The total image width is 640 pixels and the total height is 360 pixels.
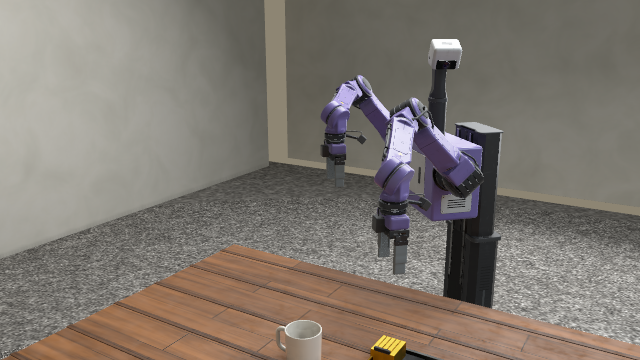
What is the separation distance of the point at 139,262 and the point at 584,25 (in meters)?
4.12

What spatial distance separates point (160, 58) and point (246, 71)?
3.890 feet

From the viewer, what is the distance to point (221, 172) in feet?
18.80

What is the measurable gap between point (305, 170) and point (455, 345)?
488.6 centimetres

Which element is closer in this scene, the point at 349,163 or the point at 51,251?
the point at 51,251

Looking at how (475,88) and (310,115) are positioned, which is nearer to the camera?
(475,88)

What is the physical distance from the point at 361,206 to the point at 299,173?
130.8 centimetres

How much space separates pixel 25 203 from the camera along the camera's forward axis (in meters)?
3.97

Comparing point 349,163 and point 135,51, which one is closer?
point 135,51

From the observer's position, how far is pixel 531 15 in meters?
5.02

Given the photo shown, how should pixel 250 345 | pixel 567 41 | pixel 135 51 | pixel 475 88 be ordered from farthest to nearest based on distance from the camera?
pixel 475 88
pixel 567 41
pixel 135 51
pixel 250 345

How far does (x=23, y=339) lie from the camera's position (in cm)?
286.9

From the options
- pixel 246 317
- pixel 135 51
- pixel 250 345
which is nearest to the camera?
pixel 250 345

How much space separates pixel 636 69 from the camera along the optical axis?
184.83 inches

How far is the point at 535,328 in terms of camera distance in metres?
1.47

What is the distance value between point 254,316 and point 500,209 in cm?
378.0

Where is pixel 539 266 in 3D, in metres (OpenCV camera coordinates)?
(1.462, 0.576, 3.718)

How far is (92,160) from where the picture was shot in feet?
14.42

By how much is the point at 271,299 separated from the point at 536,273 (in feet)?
8.30

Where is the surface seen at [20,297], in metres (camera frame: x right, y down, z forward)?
(-1.779, 0.698, 3.316)

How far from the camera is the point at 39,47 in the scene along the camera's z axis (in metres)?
3.90

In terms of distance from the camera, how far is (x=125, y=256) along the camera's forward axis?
3.90 meters

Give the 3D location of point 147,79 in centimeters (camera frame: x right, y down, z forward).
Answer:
(-146.8, -85.5, 475.1)
